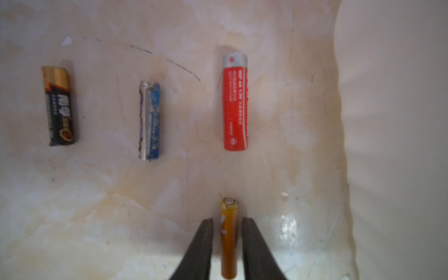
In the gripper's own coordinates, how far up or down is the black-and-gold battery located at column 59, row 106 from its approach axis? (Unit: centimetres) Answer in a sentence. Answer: For the arm to point straight at the black-and-gold battery located at column 59, row 106, its up/down shift in the gripper's frame is 6.2 cm up.
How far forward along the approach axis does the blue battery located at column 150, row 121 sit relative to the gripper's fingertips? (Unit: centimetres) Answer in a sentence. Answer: Looking down the gripper's axis, the fingertips are behind the blue battery located at column 150, row 121 by 2.1 cm.
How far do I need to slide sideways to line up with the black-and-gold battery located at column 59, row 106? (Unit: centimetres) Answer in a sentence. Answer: Measured sideways from the fingers, the position of the black-and-gold battery located at column 59, row 106 is 9.7 cm to the left.
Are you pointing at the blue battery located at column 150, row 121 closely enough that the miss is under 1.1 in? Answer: no
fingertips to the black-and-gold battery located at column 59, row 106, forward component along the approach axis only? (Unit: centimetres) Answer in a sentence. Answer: Projected onto the approach axis, the distance from the fingertips to the black-and-gold battery located at column 59, row 106 comes to 2.7 cm.
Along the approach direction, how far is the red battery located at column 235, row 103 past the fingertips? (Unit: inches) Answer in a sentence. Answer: The fingertips would come level with the red battery located at column 235, row 103 after a forward move of 0.7 in.
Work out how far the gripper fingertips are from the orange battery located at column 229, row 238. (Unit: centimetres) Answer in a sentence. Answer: Right now, the orange battery located at column 229, row 238 is 0.6 cm from the gripper tips.
